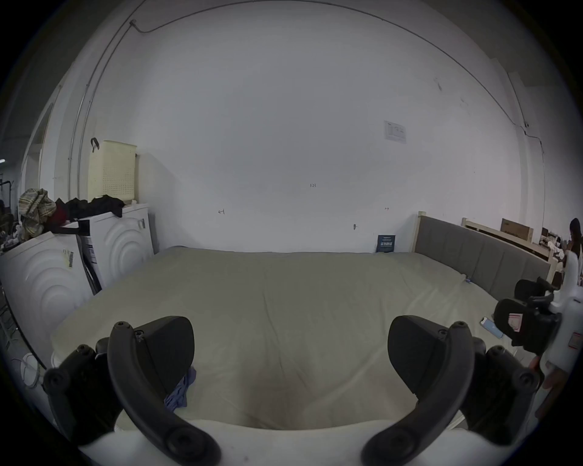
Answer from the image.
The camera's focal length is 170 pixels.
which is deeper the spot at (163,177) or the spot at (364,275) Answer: The spot at (163,177)
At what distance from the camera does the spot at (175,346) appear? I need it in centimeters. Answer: 6.0 cm
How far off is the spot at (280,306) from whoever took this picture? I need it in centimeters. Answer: 60.5 cm
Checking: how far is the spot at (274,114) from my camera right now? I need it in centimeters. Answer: 102.0 cm
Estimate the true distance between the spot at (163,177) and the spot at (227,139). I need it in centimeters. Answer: 60.2 cm
